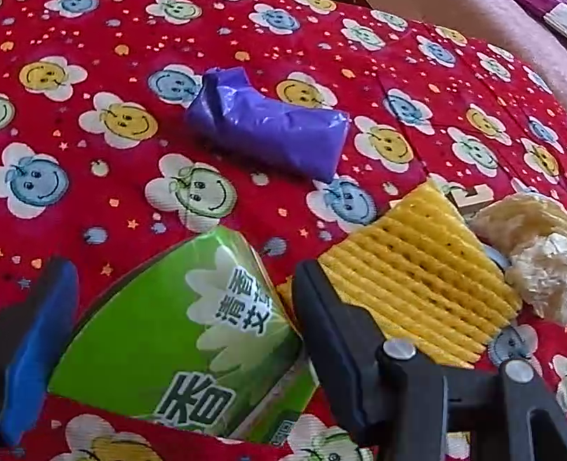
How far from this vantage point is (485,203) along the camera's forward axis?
229mm

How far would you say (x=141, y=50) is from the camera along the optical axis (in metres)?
0.232

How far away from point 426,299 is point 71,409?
0.450 feet

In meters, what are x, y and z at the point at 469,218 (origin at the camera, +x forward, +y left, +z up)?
(0.231, -0.107, 0.003)

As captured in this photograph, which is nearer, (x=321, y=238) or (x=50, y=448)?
(x=50, y=448)

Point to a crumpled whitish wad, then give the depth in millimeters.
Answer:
[539, 252], 170 millimeters

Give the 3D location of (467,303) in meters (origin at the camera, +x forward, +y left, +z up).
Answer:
(0.170, -0.078, -0.033)

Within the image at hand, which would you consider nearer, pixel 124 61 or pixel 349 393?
pixel 349 393

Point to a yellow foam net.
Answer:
(419, 273)

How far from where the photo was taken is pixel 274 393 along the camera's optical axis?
0.351 ft

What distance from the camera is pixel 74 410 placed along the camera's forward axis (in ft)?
0.404

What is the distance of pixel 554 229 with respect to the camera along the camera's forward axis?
17.9 centimetres

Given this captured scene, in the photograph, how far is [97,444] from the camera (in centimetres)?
11.9

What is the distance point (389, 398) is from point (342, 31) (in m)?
0.291

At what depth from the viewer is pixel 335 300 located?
0.104 metres

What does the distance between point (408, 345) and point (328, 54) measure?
24.0 cm

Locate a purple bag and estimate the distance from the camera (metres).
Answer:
[269,132], 0.192 metres

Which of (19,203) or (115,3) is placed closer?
(19,203)

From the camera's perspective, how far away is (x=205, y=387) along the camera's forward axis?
9.7 centimetres

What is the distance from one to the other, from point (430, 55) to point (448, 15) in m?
0.801

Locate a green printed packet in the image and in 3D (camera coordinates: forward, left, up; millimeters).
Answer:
[187, 357], at (93, 20, -29)
